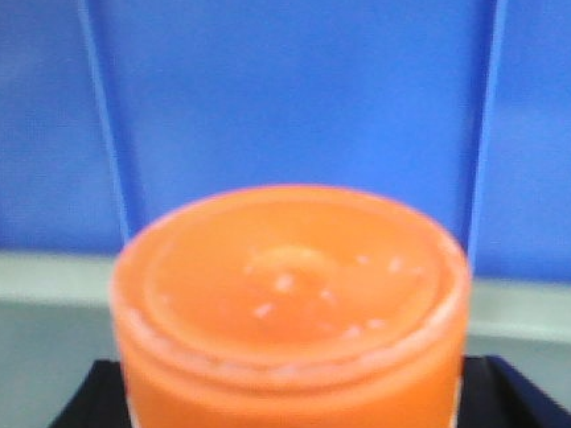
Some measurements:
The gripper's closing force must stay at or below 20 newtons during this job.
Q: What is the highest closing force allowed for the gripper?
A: 20 newtons
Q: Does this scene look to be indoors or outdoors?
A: Indoors
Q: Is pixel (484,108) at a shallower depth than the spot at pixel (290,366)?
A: no
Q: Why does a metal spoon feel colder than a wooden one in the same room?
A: Metal conducts heat away from your hand faster than wood does.
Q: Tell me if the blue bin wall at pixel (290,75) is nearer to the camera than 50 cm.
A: yes
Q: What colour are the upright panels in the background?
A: Blue
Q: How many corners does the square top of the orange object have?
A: None, its top is round
